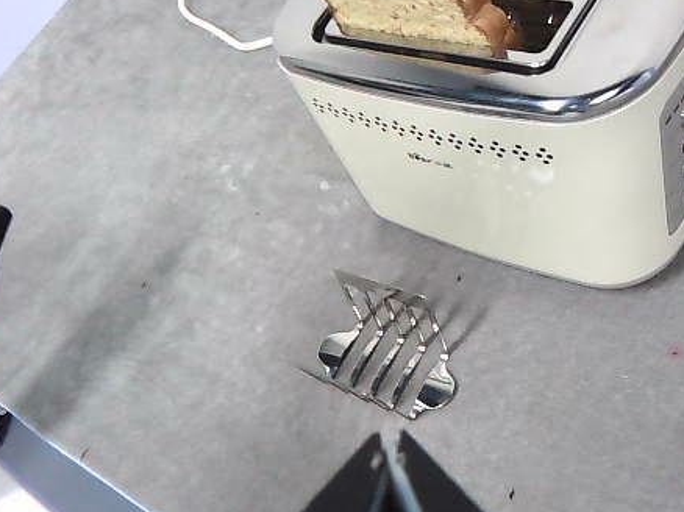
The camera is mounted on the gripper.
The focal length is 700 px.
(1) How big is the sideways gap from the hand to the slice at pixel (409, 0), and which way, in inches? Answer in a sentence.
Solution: It comes to 0.4 inches right.
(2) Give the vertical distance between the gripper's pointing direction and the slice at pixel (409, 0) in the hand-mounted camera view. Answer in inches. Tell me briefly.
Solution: Approximately 3.6 inches up.
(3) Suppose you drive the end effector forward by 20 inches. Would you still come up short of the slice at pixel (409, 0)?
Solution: no
